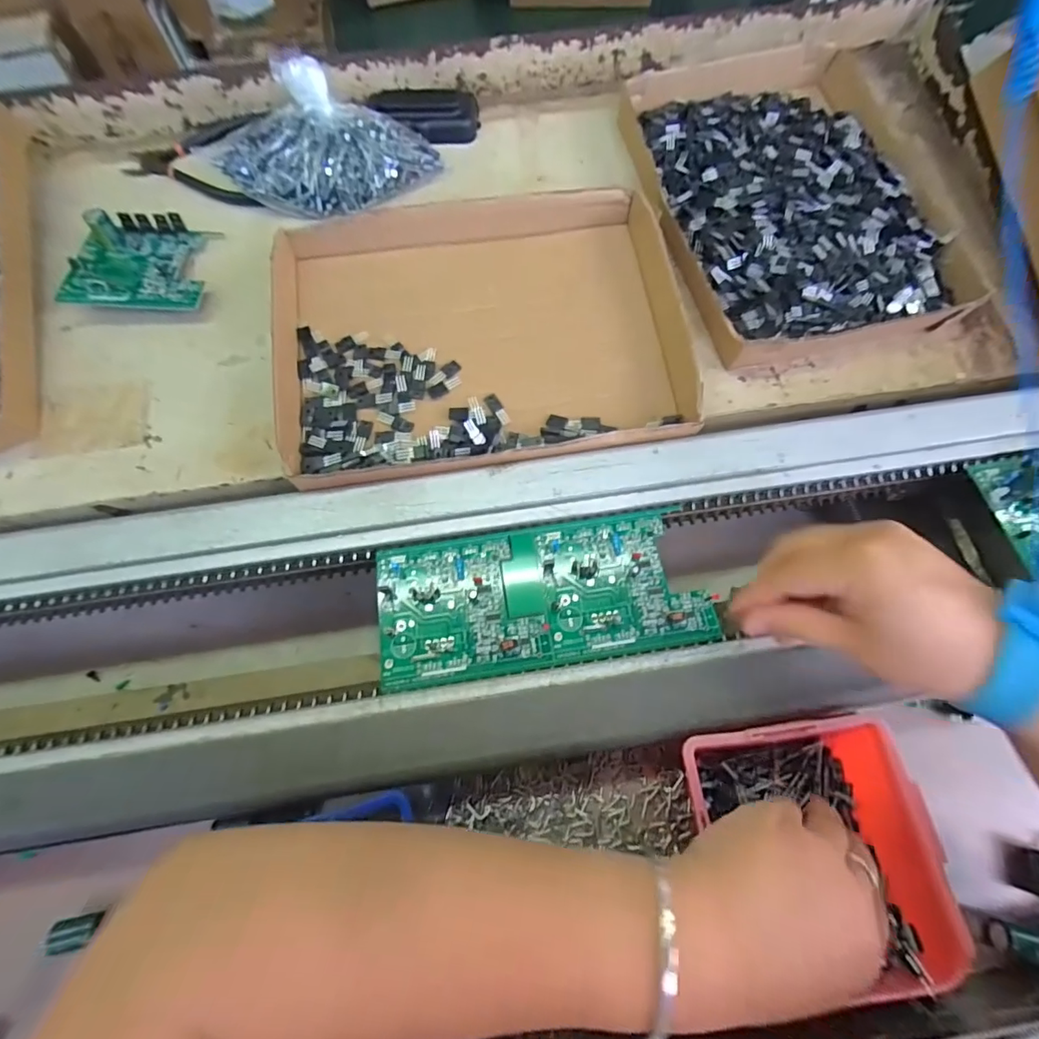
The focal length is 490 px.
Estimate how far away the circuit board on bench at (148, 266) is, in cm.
41.7
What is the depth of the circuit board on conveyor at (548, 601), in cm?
33.1
